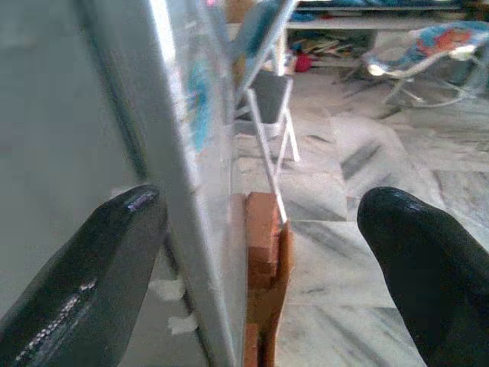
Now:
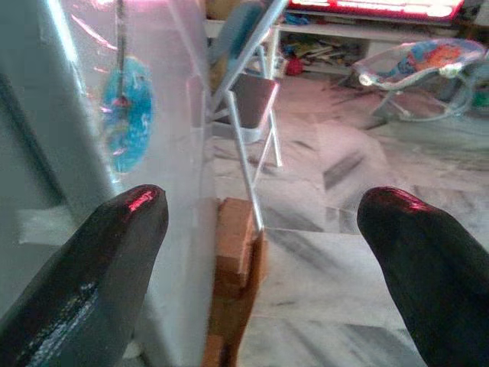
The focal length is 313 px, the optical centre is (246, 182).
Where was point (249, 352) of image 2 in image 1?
[285, 339]
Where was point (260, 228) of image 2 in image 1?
[285, 220]
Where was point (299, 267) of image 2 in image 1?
[326, 256]
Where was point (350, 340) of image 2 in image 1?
[382, 322]
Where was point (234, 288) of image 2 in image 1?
[265, 277]
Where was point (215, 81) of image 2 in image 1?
[236, 80]
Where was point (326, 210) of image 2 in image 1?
[347, 200]
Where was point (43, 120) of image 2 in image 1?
[144, 108]
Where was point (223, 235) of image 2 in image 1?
[251, 227]
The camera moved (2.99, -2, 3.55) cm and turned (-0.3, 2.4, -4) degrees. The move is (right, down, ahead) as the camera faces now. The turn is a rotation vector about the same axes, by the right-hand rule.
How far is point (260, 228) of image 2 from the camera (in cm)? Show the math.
Same point in image 1: (285, 220)
Lens distortion: small
Corrected for the turn = (285, 220) rotated by (0.3, -2.4, 4) degrees = (269, 220)
Parallax in x = 269 - 260 = 9 px, too small to triangulate
Depth ≈ 103.4 cm
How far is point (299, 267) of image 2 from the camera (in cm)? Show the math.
Same point in image 1: (326, 256)
Lens distortion: small
Corrected for the turn = (326, 256) rotated by (0.3, -2.4, 4) degrees = (307, 258)
Parallax in y = 258 - 267 = -9 px, too small to triangulate
Depth ≈ 98.1 cm
